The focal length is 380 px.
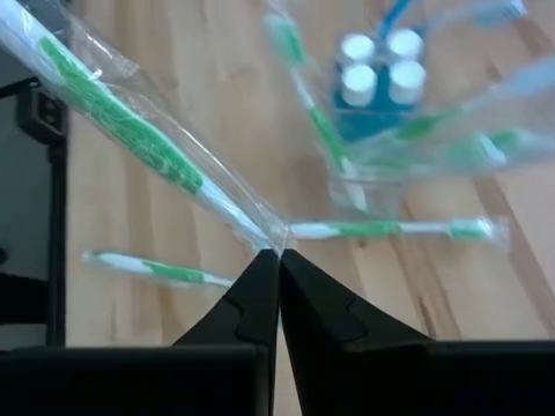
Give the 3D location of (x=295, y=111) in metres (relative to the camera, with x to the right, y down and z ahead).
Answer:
(0.017, -0.098, 0.383)

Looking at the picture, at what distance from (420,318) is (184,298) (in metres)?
0.196

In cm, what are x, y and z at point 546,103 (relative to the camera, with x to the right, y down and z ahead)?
(23.4, -9.1, 34.4)

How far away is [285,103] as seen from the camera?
38.8cm

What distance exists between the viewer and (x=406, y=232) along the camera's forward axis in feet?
1.064

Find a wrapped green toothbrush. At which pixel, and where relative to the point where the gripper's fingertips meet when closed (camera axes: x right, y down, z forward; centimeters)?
[131,138], offset (-4.6, -3.9, 0.0)

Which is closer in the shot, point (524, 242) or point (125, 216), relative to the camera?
point (524, 242)

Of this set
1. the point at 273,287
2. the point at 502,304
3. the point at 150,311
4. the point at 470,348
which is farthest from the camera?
the point at 150,311

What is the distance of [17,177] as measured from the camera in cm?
143.4

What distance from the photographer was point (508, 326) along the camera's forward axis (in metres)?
0.289

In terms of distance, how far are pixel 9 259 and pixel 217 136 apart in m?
1.329

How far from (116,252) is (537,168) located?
0.382m

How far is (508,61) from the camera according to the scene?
0.364m

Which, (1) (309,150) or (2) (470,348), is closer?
(2) (470,348)

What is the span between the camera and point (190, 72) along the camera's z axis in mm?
424

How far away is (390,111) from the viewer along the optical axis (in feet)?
0.934

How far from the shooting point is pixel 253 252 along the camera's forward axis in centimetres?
33.9

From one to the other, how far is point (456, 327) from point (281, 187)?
0.182 meters
